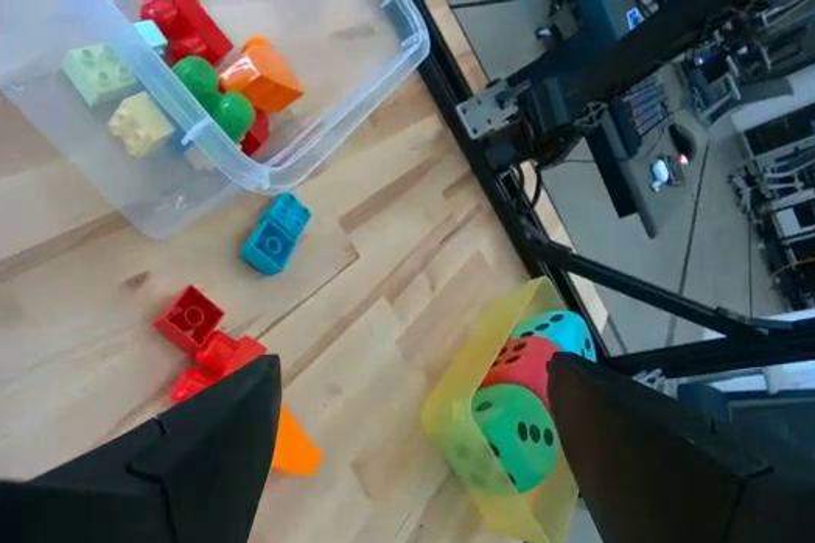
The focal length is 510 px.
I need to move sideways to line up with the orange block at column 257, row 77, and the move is 9.8 cm left.
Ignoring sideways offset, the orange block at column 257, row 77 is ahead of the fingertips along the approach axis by 30.3 cm.
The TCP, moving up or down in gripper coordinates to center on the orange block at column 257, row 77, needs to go 7.3 cm up.
